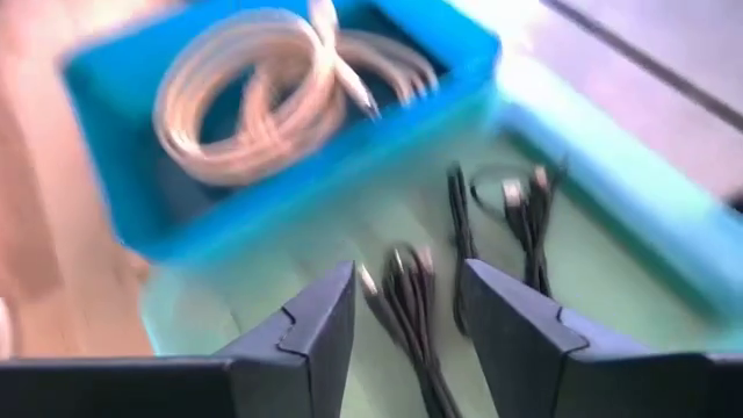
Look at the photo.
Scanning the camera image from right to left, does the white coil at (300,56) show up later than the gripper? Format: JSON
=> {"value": "yes"}
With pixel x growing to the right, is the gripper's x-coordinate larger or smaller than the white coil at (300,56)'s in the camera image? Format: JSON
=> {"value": "larger"}
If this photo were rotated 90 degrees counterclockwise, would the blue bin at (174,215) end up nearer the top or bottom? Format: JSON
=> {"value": "bottom"}
